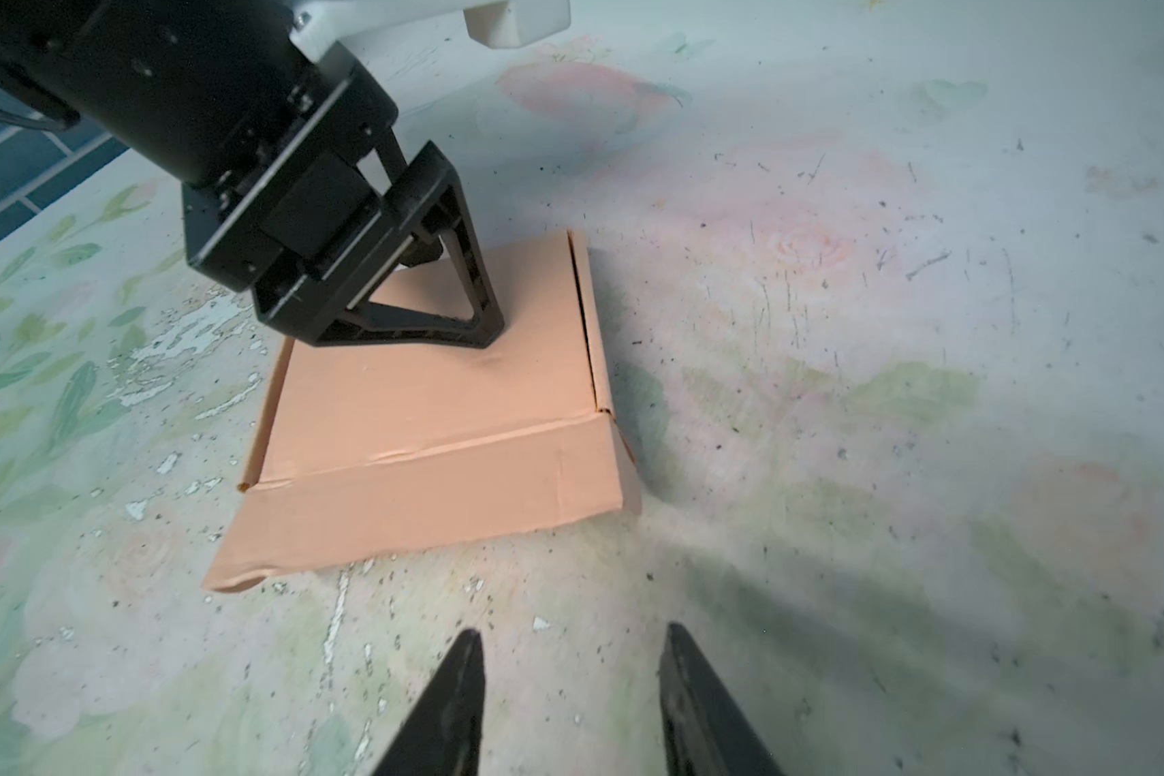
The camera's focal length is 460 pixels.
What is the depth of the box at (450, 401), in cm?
19.3
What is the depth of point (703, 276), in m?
0.253
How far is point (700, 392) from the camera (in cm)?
21.6
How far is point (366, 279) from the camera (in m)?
0.136
